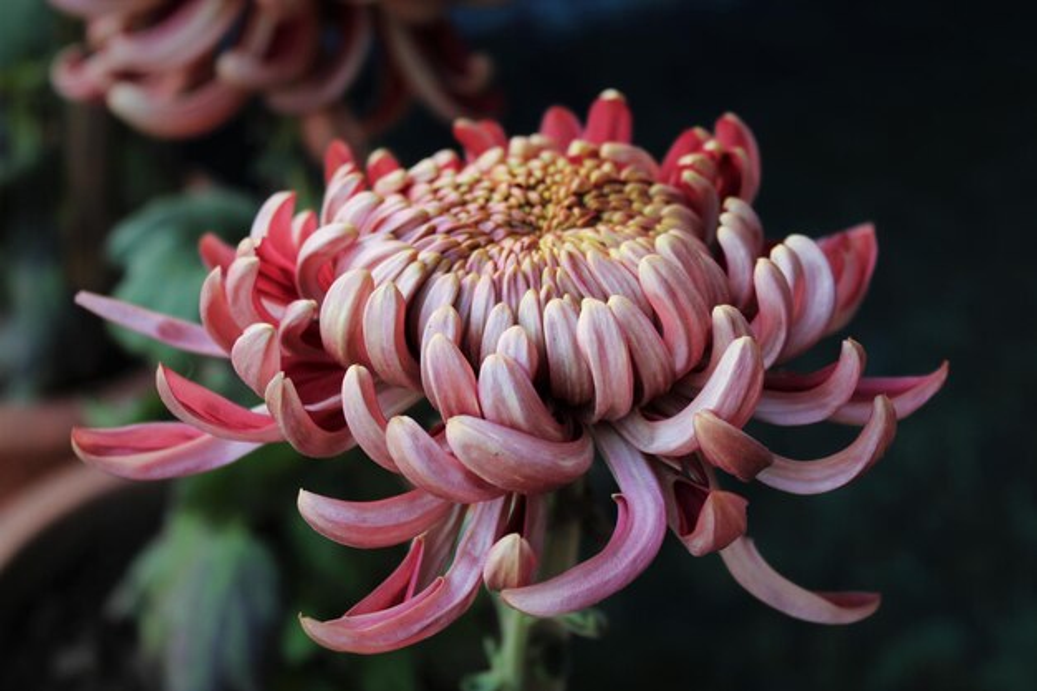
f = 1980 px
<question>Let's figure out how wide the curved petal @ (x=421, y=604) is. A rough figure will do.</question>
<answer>The true width of the curved petal @ (x=421, y=604) is 1 cm.</answer>
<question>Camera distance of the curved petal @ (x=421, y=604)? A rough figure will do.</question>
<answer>In camera coordinates, the curved petal @ (x=421, y=604) has a depth of 27 cm.</answer>
